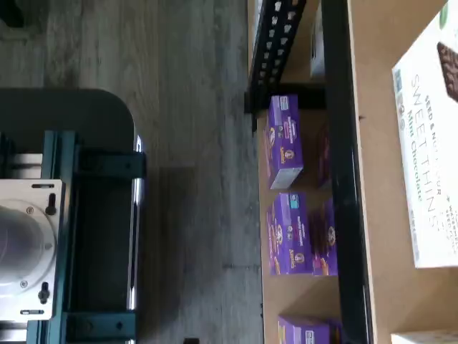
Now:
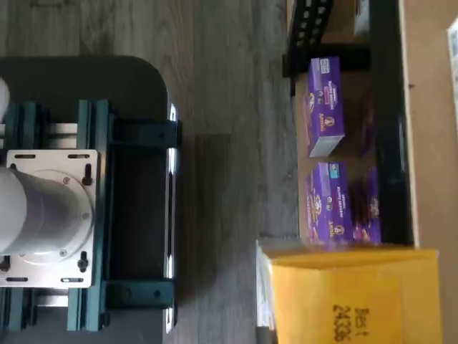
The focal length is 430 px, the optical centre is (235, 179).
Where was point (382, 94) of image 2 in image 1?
[336, 127]
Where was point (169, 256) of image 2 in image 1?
[132, 288]
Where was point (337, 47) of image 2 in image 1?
[295, 86]
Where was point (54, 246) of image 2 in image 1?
[14, 277]
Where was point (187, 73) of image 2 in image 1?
[152, 107]
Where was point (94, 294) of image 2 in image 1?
[54, 327]
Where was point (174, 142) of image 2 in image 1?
[139, 172]
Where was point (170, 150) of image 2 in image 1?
[136, 180]
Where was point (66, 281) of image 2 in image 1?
[26, 313]
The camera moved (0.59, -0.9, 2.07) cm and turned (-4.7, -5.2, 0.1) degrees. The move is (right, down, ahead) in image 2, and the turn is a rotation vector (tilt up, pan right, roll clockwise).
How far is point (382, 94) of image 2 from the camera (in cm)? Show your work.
Match in image 1: (336, 127)
Lens distortion: small
Without the rotation = (336, 127) rotated by (4.7, 5.2, -0.1) degrees = (380, 89)
Parallax in y = 89 - 94 = -5 px, too small to triangulate
Depth by eye ~ 32.0 cm
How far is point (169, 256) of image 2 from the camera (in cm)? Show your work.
Match in image 1: (132, 288)
Lens distortion: small
Without the rotation = (132, 288) rotated by (4.7, 5.2, -0.1) degrees = (174, 250)
Parallax in y = 250 - 256 = -6 px, too small to triangulate
Depth by eye ~ 69.0 cm
